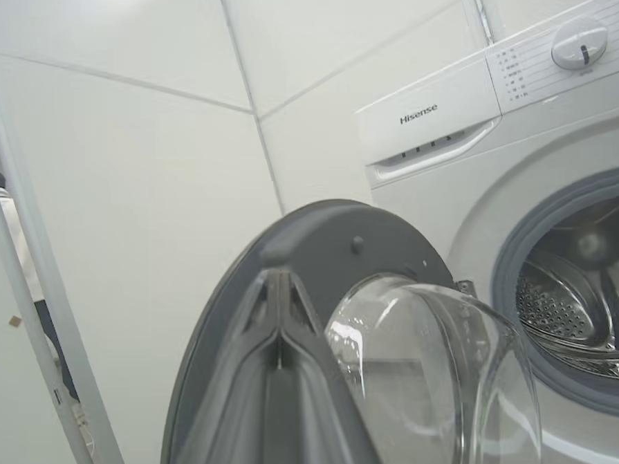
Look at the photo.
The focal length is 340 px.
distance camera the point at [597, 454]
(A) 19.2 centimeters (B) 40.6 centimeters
B
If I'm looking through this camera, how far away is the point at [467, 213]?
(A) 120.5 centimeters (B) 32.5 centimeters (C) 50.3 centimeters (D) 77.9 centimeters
C
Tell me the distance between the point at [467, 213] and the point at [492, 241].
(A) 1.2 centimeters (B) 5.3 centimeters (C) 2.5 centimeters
B
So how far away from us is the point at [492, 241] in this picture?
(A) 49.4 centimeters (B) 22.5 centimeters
A
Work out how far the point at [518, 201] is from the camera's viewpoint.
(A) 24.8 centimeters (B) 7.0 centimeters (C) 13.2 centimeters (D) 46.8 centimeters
D
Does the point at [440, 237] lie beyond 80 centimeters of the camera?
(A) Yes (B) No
B
